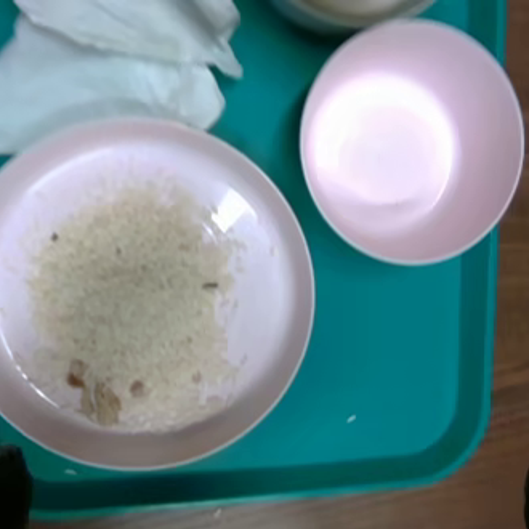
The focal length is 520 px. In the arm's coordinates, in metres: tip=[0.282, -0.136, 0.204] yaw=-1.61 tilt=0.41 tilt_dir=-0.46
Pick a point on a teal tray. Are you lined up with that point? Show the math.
Teal tray: pixel (395, 377)
Going straight down, the gripper lands at: (216, 318)
Offset right in the image ≈ 0.111 m
Offset up in the image ≈ -0.040 m
Image right, in the arm's axes = (cos(yaw), sin(yaw)) = (cos(-1.61), sin(-1.61)) = (-0.039, -0.999)
Image up, in the arm's axes = (-sin(yaw), cos(yaw)) = (0.999, -0.039)
Move = offset right × image right + offset up × image up = 0.111 × (-0.039, -0.999) + (-0.040) × (0.999, -0.039) = (-0.044, -0.109) m
Target = tip + move = (0.282, -0.136) + (-0.044, -0.109) = (0.238, -0.245) m
Length of the move = √((-0.044)² + (-0.109)²) = 0.118 m
Lined up (within 0.02 m)? 0.118 ≥ 0.02, so no
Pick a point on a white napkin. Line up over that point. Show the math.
White napkin: pixel (63, 82)
Going straight down, the gripper lands at: (216, 318)
Offset right in the image ≈ -0.078 m
Offset up in the image ≈ 0.123 m
Image right, in the arm's axes = (cos(yaw), sin(yaw)) = (cos(-1.61), sin(-1.61)) = (-0.039, -0.999)
Image up, in the arm's axes = (-sin(yaw), cos(yaw)) = (0.999, -0.039)
Move = offset right × image right + offset up × image up = -0.078 × (-0.039, -0.999) + 0.123 × (0.999, -0.039) = (0.126, 0.073) m
Target = tip + move = (0.282, -0.136) + (0.126, 0.073) = (0.408, -0.063) m
Length of the move = √(0.126² + 0.073²) = 0.146 m
Lined up before the move (within 0.02 m)? 0.146 ≥ 0.02, so no
